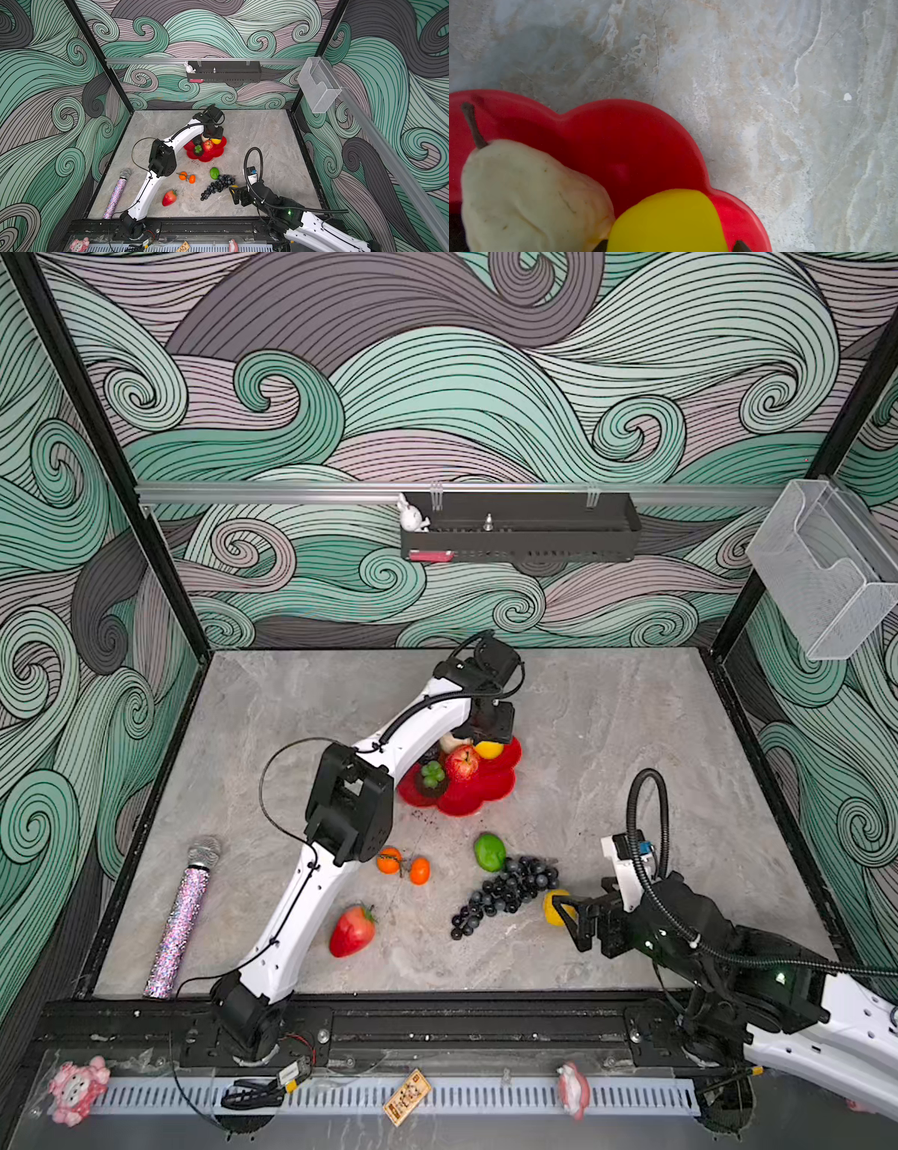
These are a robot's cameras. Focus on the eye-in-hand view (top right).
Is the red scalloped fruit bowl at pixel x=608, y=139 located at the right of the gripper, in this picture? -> no
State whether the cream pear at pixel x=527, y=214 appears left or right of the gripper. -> left
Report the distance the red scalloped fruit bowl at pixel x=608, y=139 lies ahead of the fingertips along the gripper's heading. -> 0.038m
